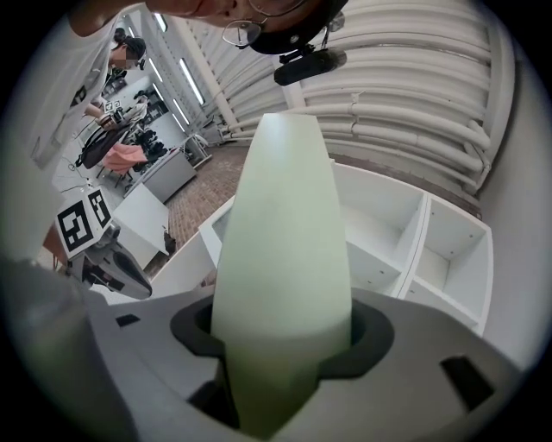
Of point 274,262 and point 215,153, the camera is farther from point 215,153.
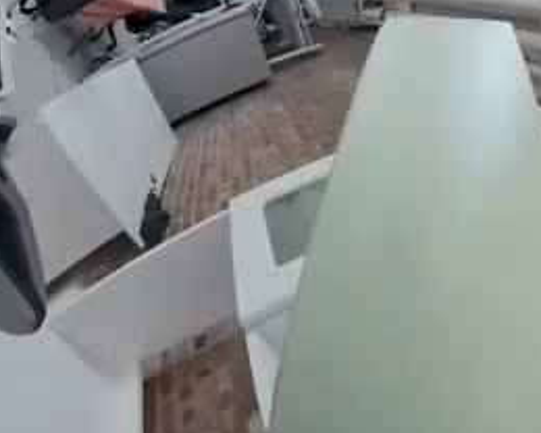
Of point 267,194 and the board at 427,367, the camera is farther from point 267,194.
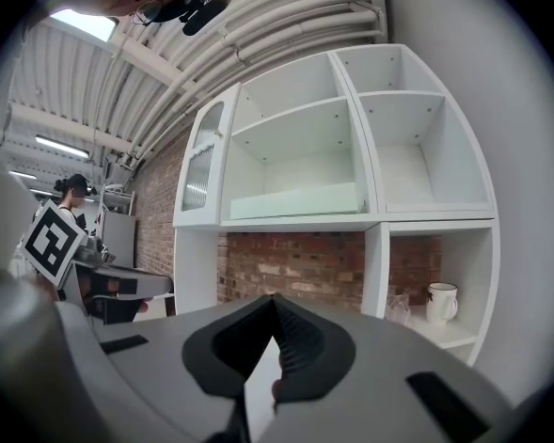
Of point 305,123 and point 189,168, the camera is farther from point 189,168.
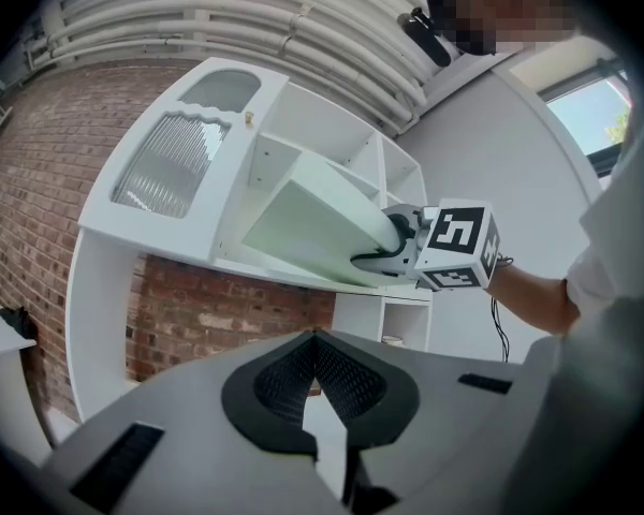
Of the board at 315,212 and point 371,176, the camera is farther from point 371,176.
